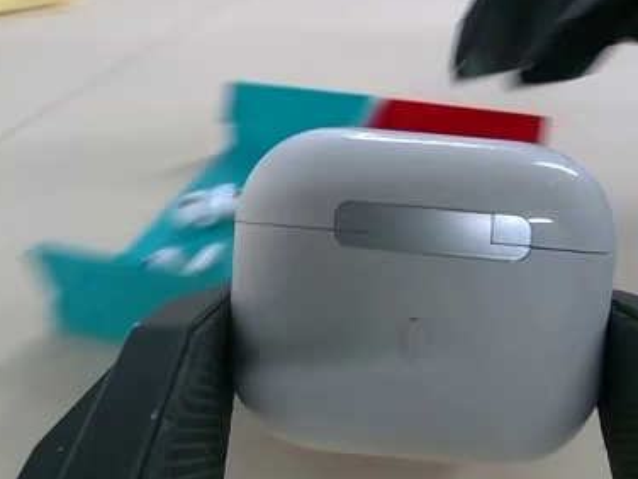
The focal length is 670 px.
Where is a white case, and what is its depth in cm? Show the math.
Pixel: (423, 279)
Edge pixels: (233, 280), (608, 312)
Size in the image = sqrt((608 - 233)**2 + (312 - 280)**2) = 376 px
Actual size ~ 5.2 cm
Depth = focal length * actual size / size in the image = 670 * 5.2 / 376 = 9.3 cm
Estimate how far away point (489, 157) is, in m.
0.091
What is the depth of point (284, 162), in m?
0.092
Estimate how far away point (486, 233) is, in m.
0.089
